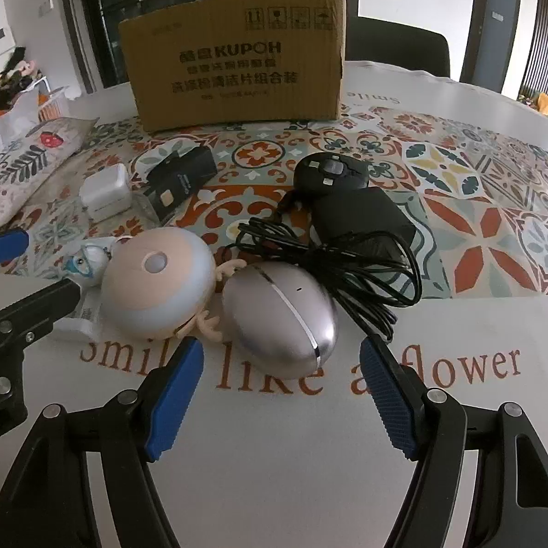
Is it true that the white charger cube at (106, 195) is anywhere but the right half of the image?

yes

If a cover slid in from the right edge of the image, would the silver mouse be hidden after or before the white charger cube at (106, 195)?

before

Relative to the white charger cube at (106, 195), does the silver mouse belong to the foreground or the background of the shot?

the foreground

